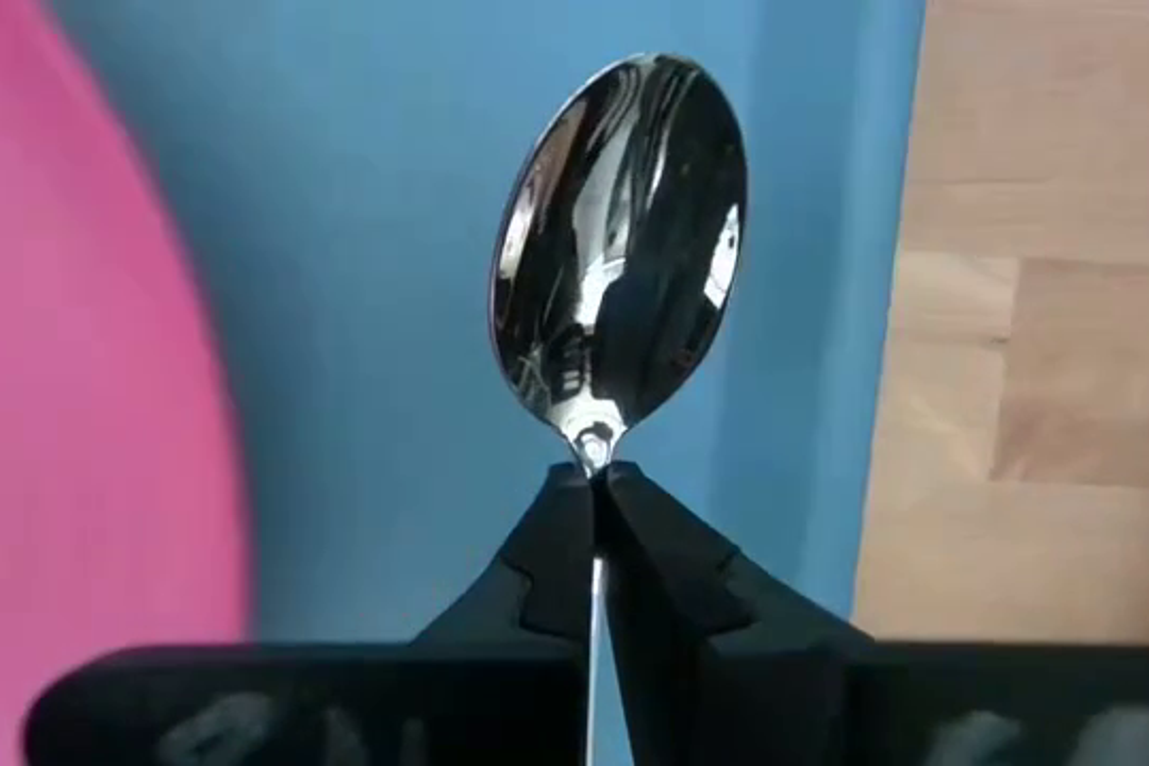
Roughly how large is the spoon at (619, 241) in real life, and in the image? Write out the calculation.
Actual size ≈ 5.7 cm
Opposite edges: (572, 450), (663, 54)
Size in pixels = √((663 - 572)² + (450 - 54)²) = 406 px
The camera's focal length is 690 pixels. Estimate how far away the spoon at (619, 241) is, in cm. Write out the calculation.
Depth = focal length · actual size / size in pixels = 690 · 5.7 / 406 = 9.7 cm
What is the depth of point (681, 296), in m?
0.10
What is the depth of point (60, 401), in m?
0.11
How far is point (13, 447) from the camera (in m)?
0.12
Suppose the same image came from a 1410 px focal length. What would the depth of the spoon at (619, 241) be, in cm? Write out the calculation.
Depth = focal length · actual size / size in pixels = 1410 · 5.7 / 406 = 19.8 cm
